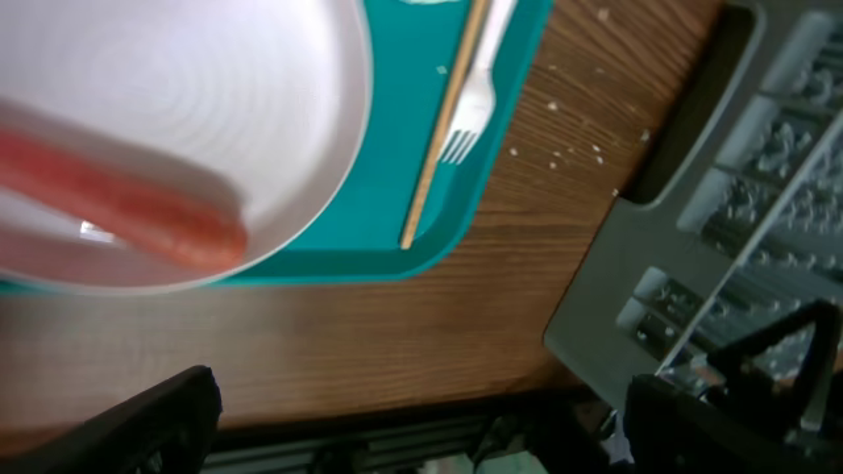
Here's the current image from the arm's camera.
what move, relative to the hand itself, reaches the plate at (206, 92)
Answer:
About 9.3 centimetres to the left, 4.8 centimetres up and 12.2 centimetres forward.
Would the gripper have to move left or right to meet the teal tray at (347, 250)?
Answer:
Hmm, left.
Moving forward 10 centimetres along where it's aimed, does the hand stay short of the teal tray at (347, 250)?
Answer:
yes
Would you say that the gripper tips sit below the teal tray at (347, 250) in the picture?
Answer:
Yes.
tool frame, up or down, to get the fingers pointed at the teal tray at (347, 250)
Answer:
In the gripper frame, the vertical direction toward the teal tray at (347, 250) is down.
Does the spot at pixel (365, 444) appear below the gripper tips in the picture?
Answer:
Yes.
